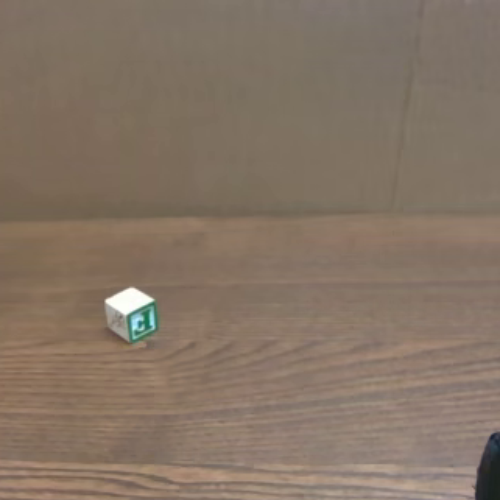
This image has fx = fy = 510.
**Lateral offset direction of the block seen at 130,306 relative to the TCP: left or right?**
Left.

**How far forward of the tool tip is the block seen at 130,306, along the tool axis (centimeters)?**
Approximately 27.6 cm.

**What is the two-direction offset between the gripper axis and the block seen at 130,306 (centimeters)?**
5.9 cm to the left, then 11.9 cm down.

